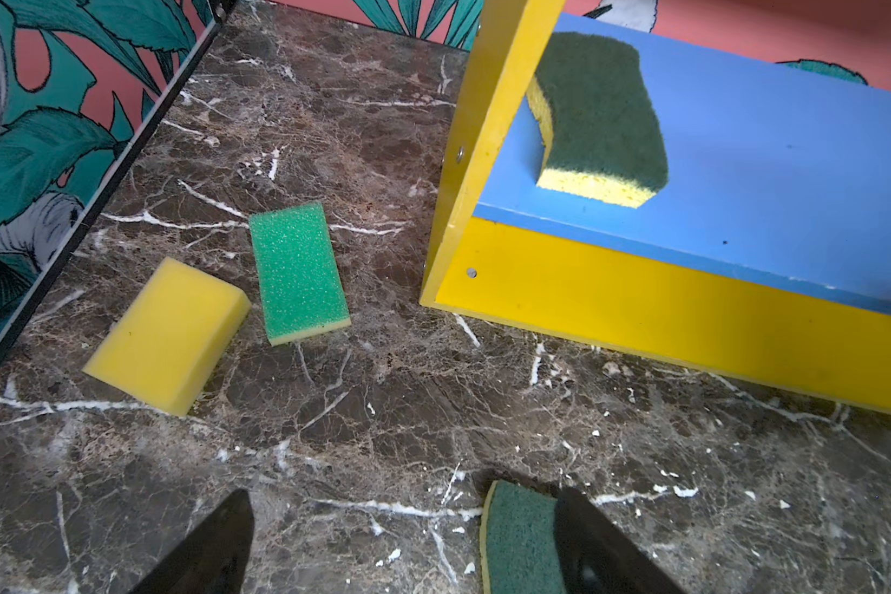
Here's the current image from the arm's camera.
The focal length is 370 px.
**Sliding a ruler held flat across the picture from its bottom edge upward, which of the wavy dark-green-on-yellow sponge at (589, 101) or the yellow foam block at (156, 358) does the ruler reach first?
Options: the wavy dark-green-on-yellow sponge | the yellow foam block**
the yellow foam block

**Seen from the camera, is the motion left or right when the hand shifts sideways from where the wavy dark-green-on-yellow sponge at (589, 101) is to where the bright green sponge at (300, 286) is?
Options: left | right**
left

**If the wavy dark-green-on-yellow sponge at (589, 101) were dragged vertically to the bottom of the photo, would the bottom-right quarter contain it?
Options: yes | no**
yes

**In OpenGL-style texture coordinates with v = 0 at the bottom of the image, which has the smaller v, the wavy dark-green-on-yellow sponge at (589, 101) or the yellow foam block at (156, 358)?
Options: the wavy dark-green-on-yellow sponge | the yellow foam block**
the yellow foam block

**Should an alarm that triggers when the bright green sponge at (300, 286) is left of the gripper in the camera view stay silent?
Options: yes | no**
no

